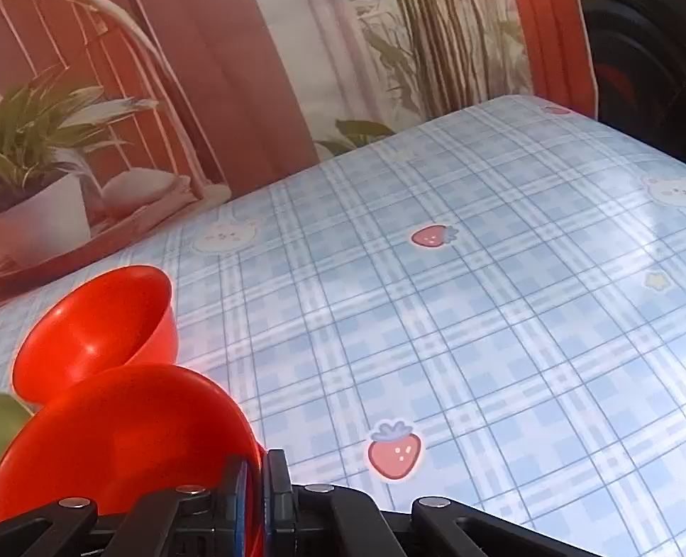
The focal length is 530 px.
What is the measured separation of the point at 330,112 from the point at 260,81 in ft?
0.290

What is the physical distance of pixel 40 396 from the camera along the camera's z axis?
287mm

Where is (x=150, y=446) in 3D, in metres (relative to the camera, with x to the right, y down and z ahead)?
(-0.073, 0.064, 0.186)

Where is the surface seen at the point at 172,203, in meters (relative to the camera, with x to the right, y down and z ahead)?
(-0.200, -0.092, 0.602)

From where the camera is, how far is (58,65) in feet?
1.542

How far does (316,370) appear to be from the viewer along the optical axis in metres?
0.286

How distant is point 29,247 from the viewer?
56.5 centimetres

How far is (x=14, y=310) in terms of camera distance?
467 mm

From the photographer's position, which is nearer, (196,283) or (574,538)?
(574,538)

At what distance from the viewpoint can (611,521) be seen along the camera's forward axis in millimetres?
176

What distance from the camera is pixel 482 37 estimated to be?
1.870 ft

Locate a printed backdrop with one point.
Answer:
(64, 56)

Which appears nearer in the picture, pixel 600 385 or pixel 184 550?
pixel 184 550

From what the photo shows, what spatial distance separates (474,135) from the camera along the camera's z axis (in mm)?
453

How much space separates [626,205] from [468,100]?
13.57 inches

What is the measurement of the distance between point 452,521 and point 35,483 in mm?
168

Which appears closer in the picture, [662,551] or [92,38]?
[662,551]

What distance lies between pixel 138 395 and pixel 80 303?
185 millimetres
